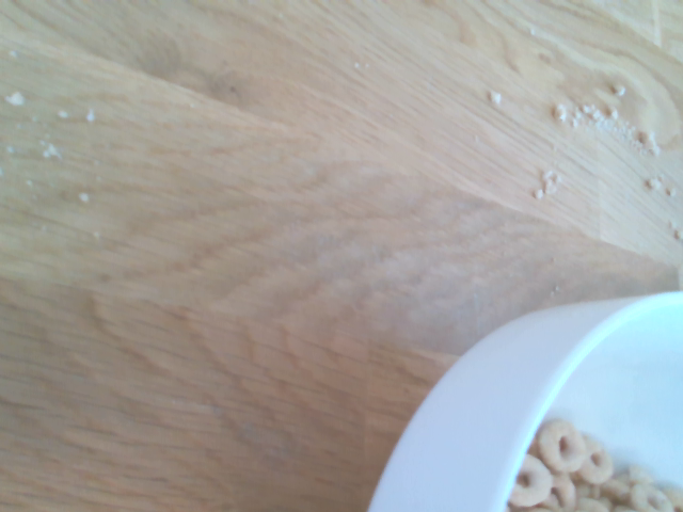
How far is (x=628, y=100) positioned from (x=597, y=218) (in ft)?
0.192

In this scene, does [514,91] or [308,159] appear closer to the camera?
[308,159]

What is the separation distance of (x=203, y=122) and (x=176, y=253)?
0.103ft

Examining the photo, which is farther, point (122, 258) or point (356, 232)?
point (356, 232)

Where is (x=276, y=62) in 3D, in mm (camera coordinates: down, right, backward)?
(-47, -17, -161)

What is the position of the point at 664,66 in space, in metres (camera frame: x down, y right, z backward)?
(-0.078, 0.135, -0.276)

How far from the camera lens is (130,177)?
0.134 metres

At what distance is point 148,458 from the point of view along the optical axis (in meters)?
0.125

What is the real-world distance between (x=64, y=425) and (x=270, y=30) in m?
0.102

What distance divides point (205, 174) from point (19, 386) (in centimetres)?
5.6

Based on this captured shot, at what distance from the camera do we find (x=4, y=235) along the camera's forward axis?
0.389 ft

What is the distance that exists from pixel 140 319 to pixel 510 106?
139mm

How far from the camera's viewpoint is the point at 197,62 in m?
0.148

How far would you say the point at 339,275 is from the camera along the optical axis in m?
0.159

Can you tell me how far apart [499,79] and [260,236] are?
0.349 ft

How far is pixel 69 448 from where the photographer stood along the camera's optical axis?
118 millimetres

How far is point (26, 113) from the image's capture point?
125mm

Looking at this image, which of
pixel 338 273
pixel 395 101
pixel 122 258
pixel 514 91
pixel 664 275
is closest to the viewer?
pixel 122 258

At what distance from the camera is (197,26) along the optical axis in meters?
0.150

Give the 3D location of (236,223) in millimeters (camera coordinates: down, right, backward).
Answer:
(-6, -24, -146)

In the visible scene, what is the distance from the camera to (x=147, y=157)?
0.137 meters

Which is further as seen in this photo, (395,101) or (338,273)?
(395,101)

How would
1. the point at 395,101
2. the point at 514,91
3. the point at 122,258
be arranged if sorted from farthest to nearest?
the point at 514,91 > the point at 395,101 > the point at 122,258
